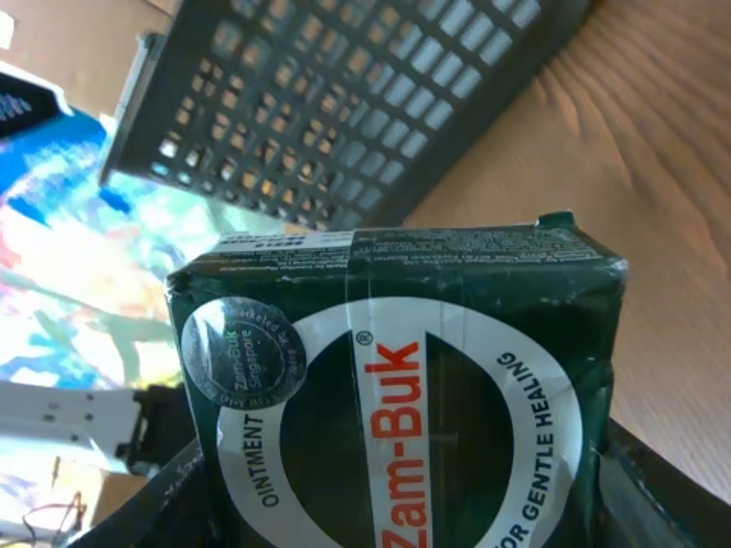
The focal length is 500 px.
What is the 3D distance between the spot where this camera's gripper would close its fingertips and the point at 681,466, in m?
0.198

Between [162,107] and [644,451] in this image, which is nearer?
[644,451]

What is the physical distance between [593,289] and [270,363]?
43 millimetres

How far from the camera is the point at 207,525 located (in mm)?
83

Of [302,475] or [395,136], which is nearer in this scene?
[302,475]

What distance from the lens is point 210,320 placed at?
0.216ft

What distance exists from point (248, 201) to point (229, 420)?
1.399ft

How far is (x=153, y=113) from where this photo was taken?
1.269 ft

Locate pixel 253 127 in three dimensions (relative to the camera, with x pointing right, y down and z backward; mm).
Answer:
(-93, -123, -416)

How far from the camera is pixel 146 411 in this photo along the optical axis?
1.495 ft

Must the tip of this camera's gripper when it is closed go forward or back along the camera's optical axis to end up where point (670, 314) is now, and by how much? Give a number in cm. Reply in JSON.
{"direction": "forward", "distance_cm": 15.6}

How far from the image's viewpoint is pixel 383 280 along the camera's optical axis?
64 mm

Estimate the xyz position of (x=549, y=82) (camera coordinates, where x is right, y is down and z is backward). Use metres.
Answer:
(0.155, -0.162, -0.410)

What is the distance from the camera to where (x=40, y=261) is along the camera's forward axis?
39.01 inches

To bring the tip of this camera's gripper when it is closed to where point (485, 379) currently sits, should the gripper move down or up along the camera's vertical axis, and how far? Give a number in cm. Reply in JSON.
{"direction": "up", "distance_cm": 2.0}

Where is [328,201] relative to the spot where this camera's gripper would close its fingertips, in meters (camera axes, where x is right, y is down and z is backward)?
(-0.040, -0.106, -0.399)

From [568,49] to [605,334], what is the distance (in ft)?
1.361

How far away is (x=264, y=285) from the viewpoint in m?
0.064

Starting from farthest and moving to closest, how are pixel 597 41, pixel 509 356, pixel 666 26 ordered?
pixel 597 41, pixel 666 26, pixel 509 356

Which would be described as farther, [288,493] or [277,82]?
[277,82]

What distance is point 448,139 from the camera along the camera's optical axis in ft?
1.509

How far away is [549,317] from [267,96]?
37.9cm

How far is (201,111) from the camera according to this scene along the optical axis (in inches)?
15.62

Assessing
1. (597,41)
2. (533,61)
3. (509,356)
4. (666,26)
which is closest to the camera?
(509,356)

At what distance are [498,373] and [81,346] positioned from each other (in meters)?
1.254

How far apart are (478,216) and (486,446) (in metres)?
0.369

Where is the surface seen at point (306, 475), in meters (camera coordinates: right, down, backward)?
(-0.009, 0.030, -0.074)
